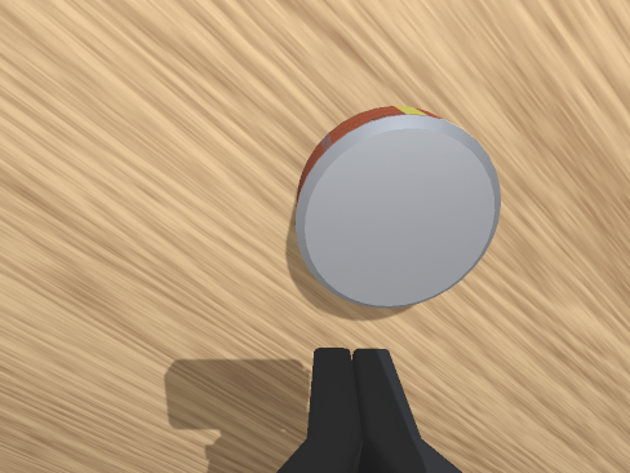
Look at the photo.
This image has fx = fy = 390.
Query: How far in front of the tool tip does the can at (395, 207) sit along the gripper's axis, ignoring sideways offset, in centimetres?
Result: 7.1 cm.
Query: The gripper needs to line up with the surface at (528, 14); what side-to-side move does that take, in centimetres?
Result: Right 7.4 cm.
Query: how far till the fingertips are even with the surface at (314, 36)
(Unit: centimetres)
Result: 10.7 cm.
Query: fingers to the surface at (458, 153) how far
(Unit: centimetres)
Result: 9.5 cm.
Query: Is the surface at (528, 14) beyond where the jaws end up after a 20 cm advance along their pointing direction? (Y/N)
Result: N.
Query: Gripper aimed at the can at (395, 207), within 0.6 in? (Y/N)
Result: N.
